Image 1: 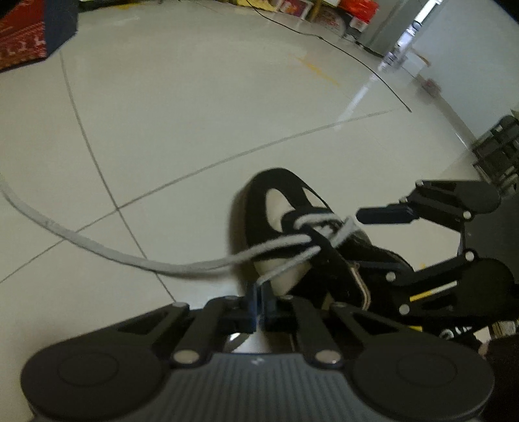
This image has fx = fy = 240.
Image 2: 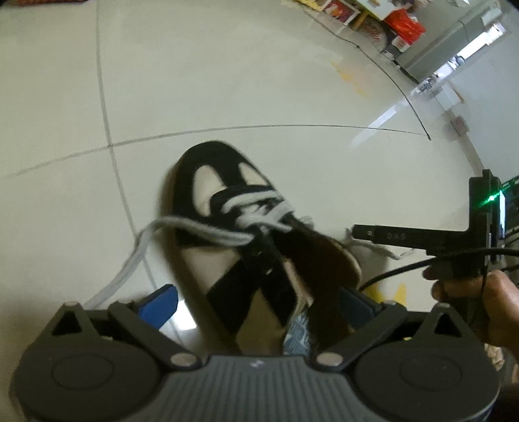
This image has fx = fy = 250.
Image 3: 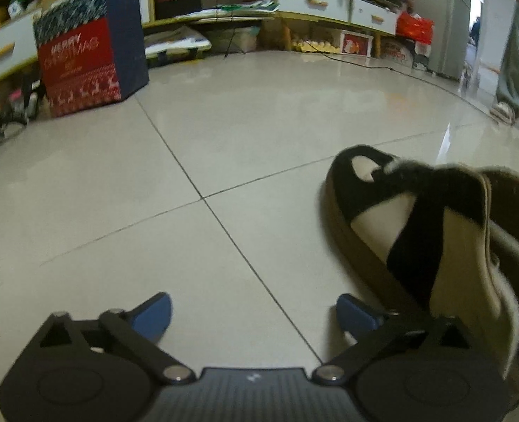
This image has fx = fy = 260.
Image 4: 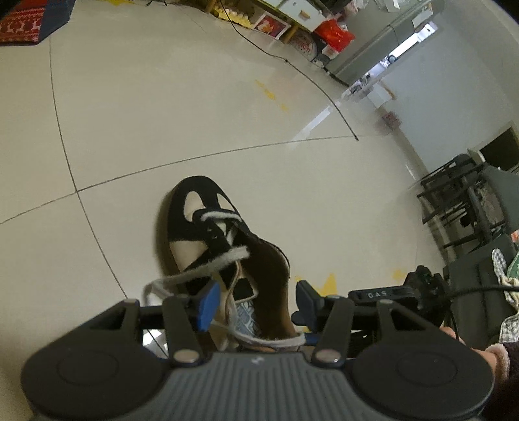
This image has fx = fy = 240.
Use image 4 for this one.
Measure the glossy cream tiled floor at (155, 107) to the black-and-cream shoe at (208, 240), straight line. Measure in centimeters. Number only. 28.2
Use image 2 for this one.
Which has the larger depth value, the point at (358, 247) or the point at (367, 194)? point at (367, 194)
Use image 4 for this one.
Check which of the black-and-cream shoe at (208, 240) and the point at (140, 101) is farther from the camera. point at (140, 101)
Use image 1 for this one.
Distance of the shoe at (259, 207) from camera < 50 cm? Yes.
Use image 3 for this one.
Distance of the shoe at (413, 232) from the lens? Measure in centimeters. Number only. 12.1
